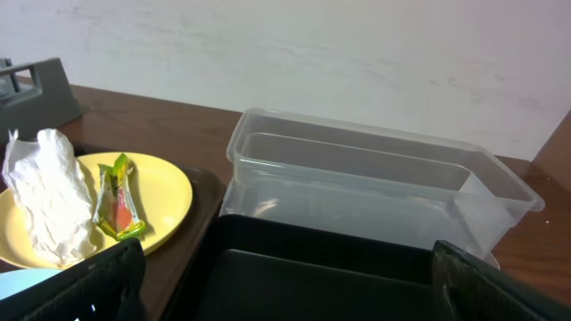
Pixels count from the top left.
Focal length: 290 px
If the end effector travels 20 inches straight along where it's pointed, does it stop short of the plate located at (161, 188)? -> No.
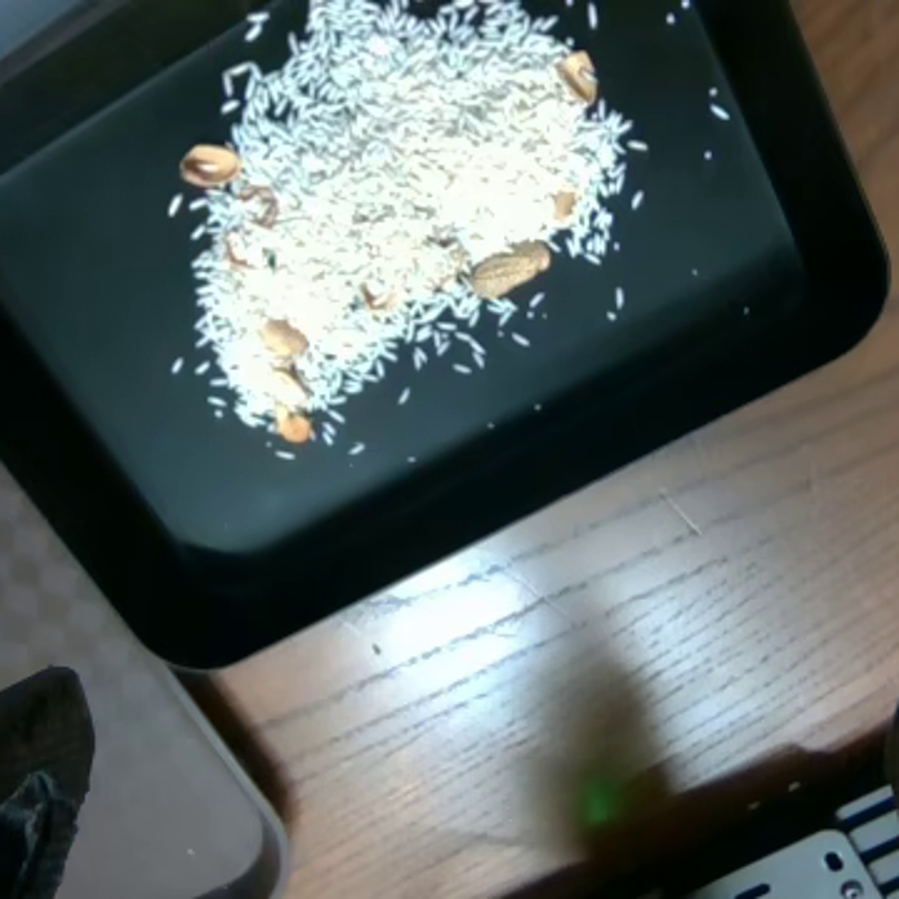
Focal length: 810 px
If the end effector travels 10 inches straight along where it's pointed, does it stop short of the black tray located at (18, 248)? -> No.
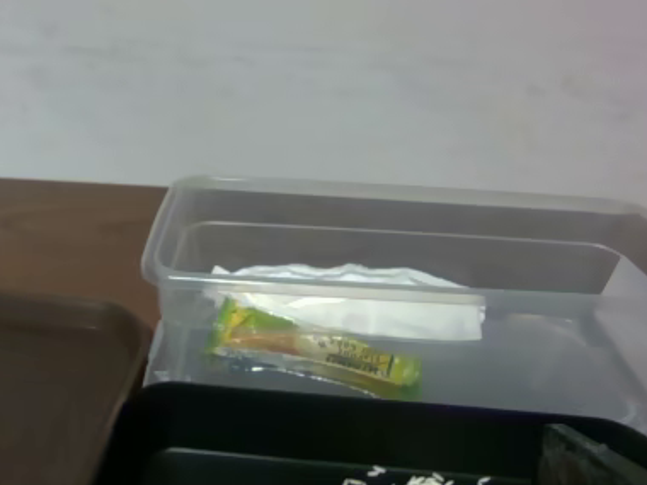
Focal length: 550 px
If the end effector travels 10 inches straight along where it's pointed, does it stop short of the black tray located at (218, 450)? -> No.
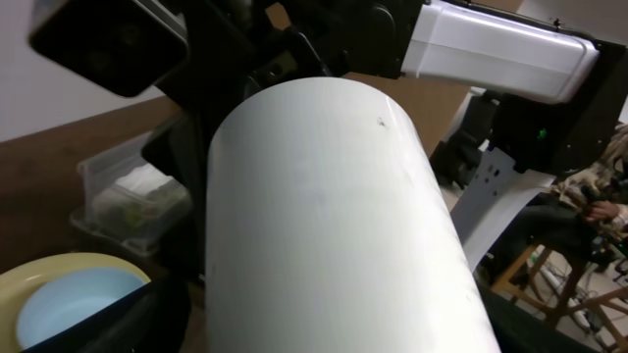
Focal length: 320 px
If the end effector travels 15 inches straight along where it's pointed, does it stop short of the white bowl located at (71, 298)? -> No.
